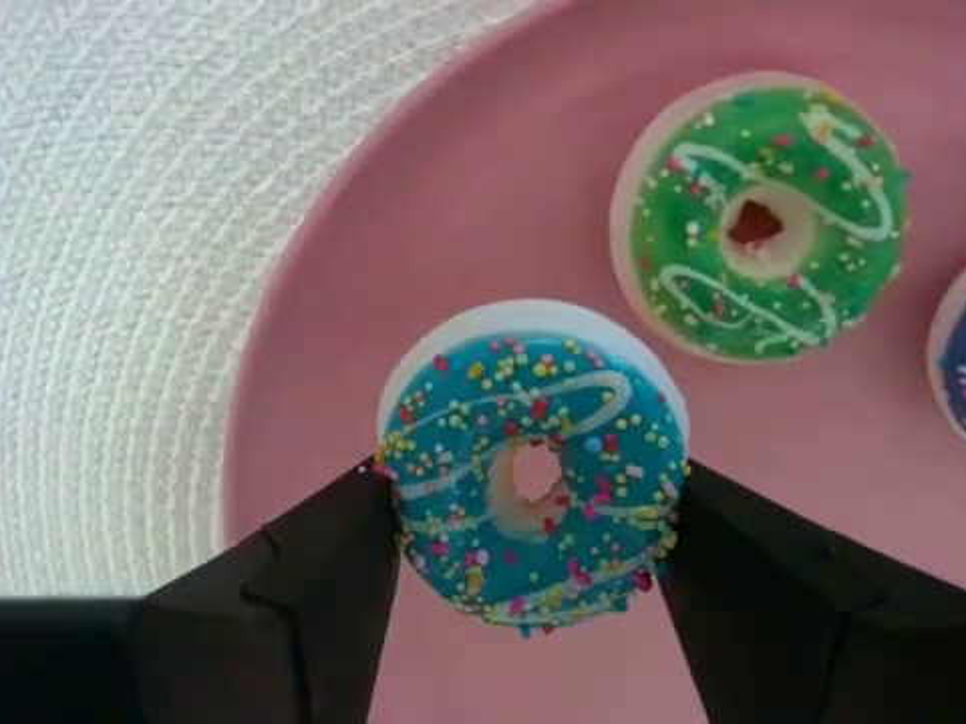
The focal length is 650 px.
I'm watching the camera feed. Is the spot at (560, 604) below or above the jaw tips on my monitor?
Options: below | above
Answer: below
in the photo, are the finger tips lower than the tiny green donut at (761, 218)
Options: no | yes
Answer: yes
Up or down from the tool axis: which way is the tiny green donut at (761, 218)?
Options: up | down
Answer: up
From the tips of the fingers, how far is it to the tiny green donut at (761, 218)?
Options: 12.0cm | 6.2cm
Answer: 6.2cm
